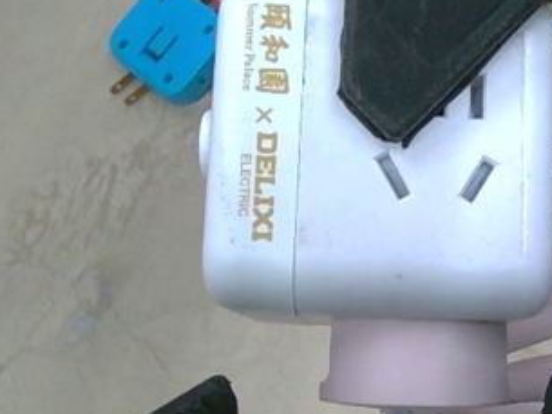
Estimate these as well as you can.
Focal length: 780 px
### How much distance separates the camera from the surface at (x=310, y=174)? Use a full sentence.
The depth of the surface at (x=310, y=174) is 12.6 cm.

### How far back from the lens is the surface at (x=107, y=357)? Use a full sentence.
In this image, the depth of the surface at (x=107, y=357) is roughly 41.0 cm.

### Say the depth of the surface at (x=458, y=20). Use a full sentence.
Looking through the camera, the surface at (x=458, y=20) is about 11.9 cm away.

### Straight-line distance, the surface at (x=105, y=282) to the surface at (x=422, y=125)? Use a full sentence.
The Euclidean distance from the surface at (x=105, y=282) to the surface at (x=422, y=125) measures 33.2 cm.

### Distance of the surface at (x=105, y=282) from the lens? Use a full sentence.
Measured from the camera, the surface at (x=105, y=282) is 43.1 cm away.

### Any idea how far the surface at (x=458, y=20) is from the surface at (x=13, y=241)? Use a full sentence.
The segment joining the surface at (x=458, y=20) and the surface at (x=13, y=241) has a length of 37.7 cm.

